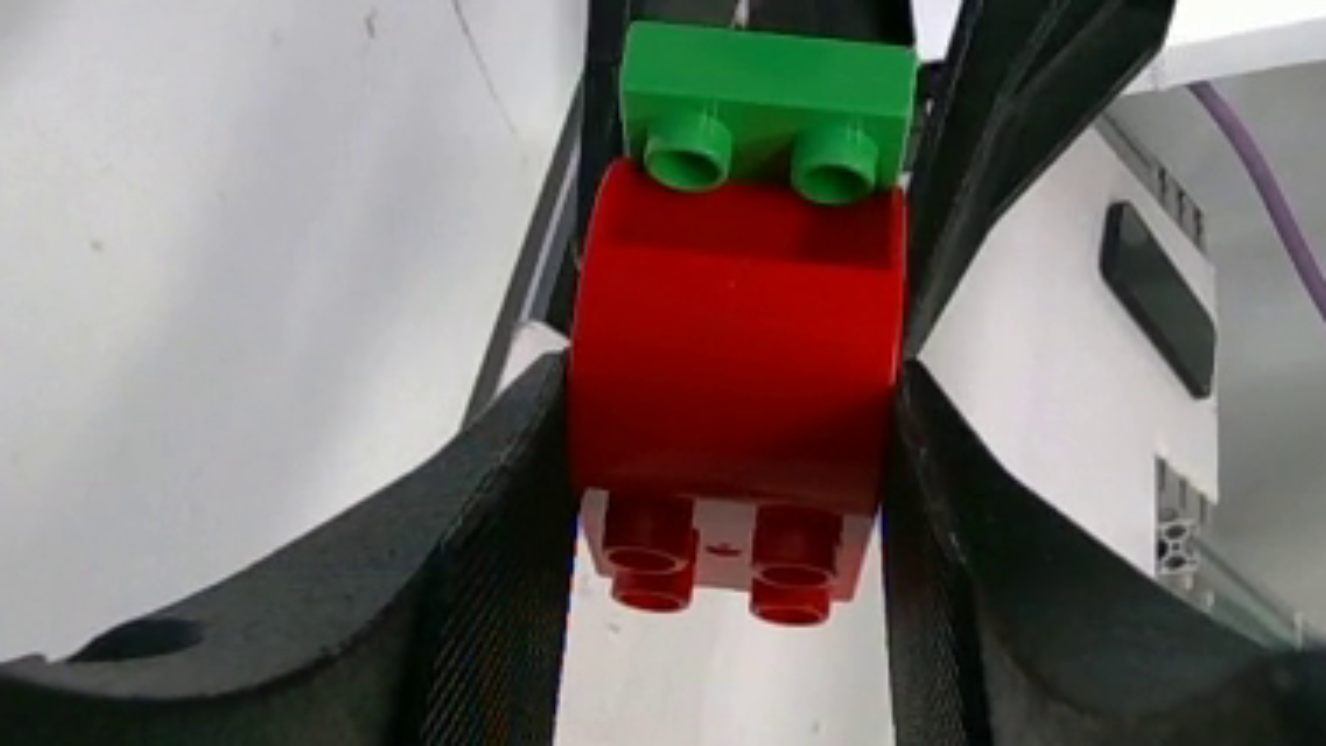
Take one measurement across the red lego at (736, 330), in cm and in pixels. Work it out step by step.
Actual span ~ 4.6 cm
Edge pixels: (710, 588), (752, 187)
Span in the image = sqrt((752 - 710)**2 + (588 - 187)**2) = 403 px
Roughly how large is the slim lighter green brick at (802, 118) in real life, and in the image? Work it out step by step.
Actual span ~ 3.0 cm
Edge pixels: (621, 99), (906, 129)
Span in the image = sqrt((906 - 621)**2 + (129 - 99)**2) = 287 px
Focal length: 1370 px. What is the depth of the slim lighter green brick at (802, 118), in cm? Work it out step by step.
Depth = focal length * actual span / span in the image = 1370 * 3.0 / 287 = 14.3 cm
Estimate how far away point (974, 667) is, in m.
0.081
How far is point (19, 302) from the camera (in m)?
0.376
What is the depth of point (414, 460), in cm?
46.3
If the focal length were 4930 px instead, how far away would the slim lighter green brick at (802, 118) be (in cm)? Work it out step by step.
Depth = focal length * actual span / span in the image = 4930 * 3.0 / 287 = 51.5 cm
